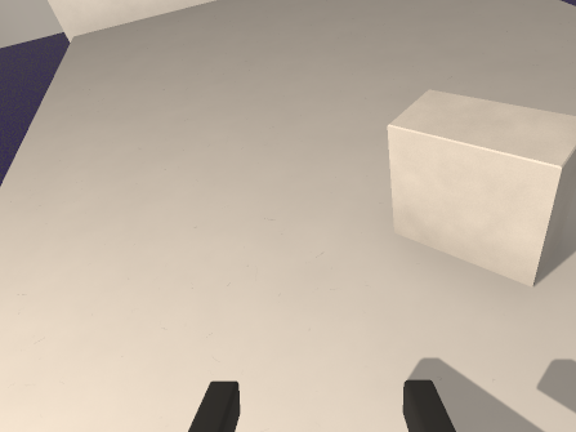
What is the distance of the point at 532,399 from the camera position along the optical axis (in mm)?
221

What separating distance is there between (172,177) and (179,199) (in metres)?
0.04

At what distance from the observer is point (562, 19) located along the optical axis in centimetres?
55.9

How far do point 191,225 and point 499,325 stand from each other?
257 mm

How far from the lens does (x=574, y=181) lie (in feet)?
0.83

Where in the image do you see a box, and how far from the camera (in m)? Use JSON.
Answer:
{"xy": [485, 179], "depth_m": 0.249}

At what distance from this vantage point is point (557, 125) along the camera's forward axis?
0.24 metres

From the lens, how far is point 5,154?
2442 millimetres

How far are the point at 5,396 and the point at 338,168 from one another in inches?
11.89

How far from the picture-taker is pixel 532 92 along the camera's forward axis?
0.45 m

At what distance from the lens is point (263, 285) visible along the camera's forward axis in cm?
32.3

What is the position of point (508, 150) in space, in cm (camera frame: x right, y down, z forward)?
(11.7, -3.5, 23.3)

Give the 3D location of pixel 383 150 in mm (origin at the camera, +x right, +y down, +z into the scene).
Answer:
(90, -62, 421)

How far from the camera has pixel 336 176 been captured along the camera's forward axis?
405 mm

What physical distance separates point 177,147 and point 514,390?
1.326 feet
